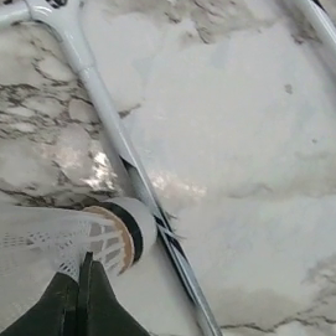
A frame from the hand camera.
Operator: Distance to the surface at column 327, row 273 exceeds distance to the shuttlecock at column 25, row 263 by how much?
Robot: ~6.7 cm.
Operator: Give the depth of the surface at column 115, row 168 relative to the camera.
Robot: ~19.3 cm.
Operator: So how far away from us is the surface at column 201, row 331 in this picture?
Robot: ~21.7 cm.
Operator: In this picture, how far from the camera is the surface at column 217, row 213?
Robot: ~21.5 cm.
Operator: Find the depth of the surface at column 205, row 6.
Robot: ~20.5 cm.
